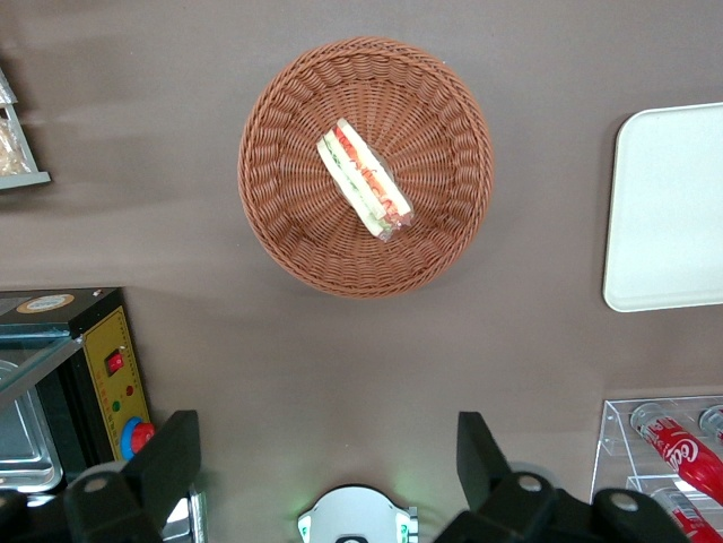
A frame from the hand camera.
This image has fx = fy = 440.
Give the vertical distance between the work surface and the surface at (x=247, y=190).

5.7 centimetres.

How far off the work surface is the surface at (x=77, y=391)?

12.7 centimetres.

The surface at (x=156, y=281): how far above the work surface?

0.0 centimetres.

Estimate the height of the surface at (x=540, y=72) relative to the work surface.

0.0 centimetres.

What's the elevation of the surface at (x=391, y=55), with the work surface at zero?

6.1 centimetres.

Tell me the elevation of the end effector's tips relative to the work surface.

43.1 centimetres.

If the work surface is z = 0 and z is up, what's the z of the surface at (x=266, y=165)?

2.7 centimetres.

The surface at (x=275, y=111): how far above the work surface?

4.0 centimetres.

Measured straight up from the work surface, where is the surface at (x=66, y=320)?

11.4 centimetres.

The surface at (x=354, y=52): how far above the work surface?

6.0 centimetres.

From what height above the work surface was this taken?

56.8 centimetres.

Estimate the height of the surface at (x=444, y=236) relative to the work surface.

3.5 centimetres.

